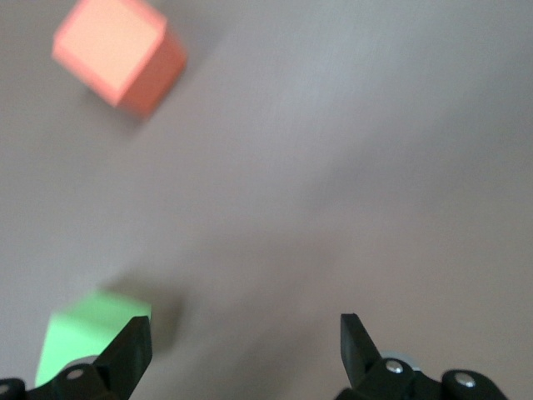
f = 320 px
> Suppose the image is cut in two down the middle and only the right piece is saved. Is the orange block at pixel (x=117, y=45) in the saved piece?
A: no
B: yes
A: no
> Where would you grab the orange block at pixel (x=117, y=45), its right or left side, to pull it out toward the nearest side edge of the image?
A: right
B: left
B: left
